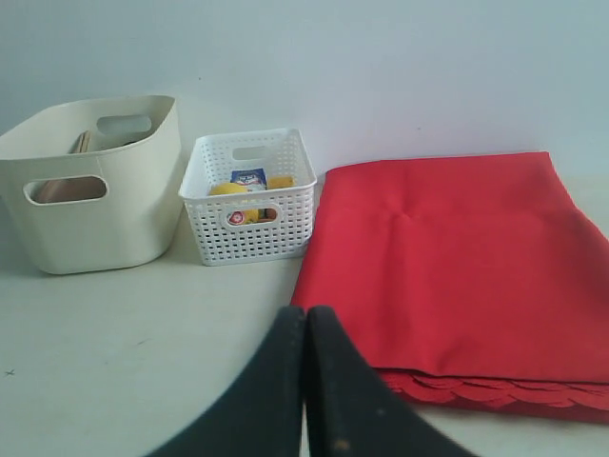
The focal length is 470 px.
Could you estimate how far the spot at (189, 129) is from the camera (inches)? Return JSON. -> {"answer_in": 27.1}
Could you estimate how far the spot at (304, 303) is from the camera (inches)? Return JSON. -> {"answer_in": 17.0}
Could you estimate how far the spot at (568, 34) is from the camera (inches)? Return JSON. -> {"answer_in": 22.8}
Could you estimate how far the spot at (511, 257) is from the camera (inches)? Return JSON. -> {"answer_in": 19.3}
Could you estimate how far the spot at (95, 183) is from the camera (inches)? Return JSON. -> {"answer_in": 19.2}
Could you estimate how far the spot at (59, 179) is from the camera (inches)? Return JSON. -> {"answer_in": 18.3}
